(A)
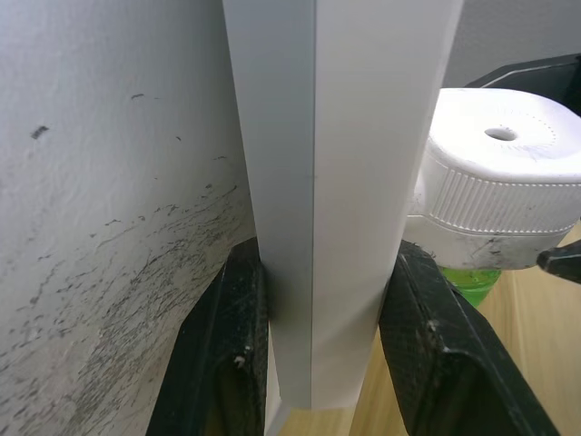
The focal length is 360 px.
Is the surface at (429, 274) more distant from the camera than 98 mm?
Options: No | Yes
No
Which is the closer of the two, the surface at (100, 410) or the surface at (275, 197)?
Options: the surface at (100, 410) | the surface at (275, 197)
the surface at (275, 197)
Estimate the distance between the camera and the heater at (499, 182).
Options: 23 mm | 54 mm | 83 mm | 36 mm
83 mm
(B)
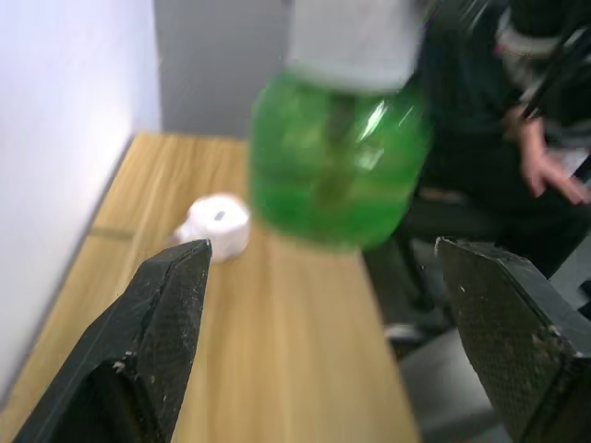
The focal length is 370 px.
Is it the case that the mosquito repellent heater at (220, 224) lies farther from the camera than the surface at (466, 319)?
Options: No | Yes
Yes
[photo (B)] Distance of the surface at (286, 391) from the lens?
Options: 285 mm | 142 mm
285 mm
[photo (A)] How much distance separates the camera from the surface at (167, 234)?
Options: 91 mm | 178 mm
91 mm
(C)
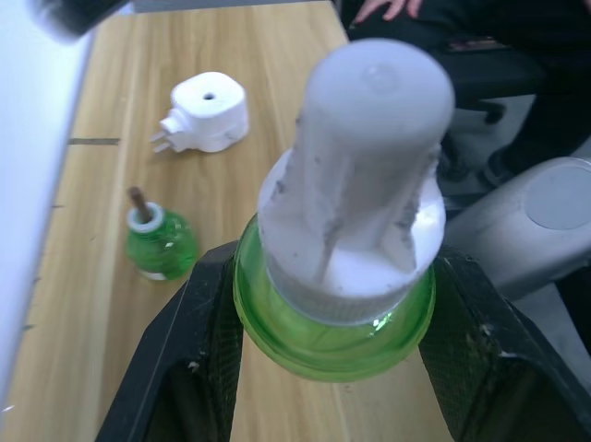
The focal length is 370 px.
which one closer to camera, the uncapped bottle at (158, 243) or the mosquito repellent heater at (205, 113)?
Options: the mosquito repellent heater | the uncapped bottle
the uncapped bottle
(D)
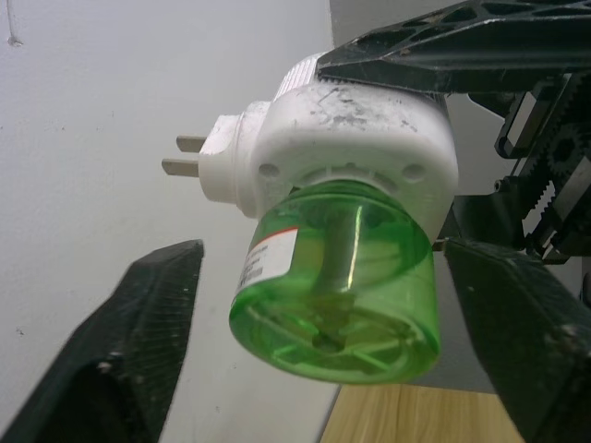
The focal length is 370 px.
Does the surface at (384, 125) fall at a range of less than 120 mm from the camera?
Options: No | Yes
Yes
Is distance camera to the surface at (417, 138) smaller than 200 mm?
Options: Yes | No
Yes
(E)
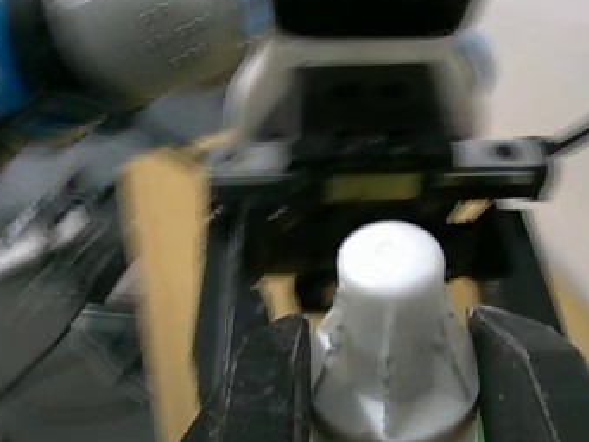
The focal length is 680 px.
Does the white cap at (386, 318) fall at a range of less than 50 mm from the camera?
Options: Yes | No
No
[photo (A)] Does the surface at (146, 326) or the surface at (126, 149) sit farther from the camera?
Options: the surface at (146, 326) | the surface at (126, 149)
the surface at (146, 326)
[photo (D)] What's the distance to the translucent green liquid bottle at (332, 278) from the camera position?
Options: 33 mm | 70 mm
70 mm
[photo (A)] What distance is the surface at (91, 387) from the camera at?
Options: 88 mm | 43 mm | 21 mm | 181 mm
88 mm
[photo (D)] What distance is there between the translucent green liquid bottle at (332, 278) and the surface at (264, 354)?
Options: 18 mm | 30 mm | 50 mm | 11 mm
30 mm
